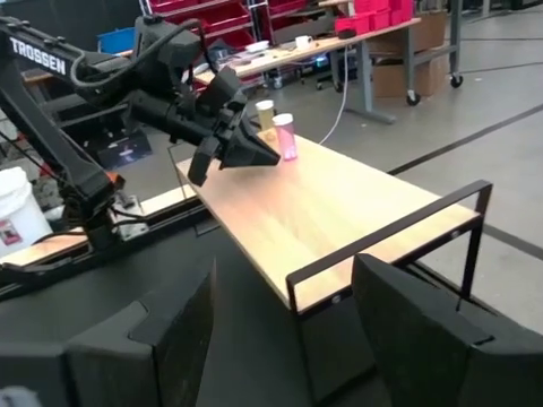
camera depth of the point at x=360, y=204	1.3ft
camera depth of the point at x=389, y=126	10.3ft
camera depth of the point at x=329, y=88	14.4ft
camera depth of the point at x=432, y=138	9.1ft
